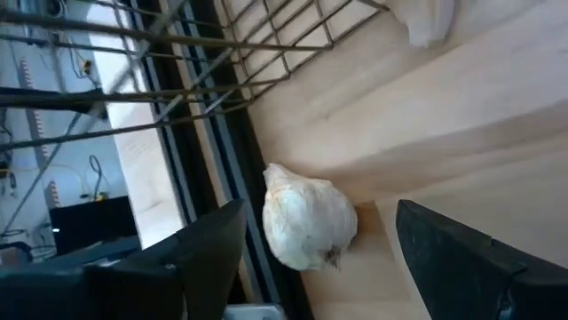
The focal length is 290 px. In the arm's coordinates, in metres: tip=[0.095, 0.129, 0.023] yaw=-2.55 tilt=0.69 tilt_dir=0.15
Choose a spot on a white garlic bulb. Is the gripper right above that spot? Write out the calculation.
White garlic bulb: pixel (308, 212)
Spot straight below the gripper: (327, 207)
Offset right in the image ~ -0.005 m
Offset up in the image ~ -0.002 m
Image right, in the arm's axes = (cos(yaw), sin(yaw)) = (cos(-2.55), sin(-2.55)) = (-0.830, -0.558)
Image up, in the arm's axes = (-sin(yaw), cos(yaw)) = (0.558, -0.830)
Move = offset right * image right + offset up * image up = -0.005 * (-0.830, -0.558) + (-0.002) * (0.558, -0.830) = (0.003, 0.004) m
New position = tip + move = (0.095, 0.129) + (0.003, 0.004) = (0.098, 0.133) m
Distance to move = sqrt(0.003**2 + 0.004**2) = 0.005 m
Lined up (within 0.02 m)? 0.005 < 0.02, so yes
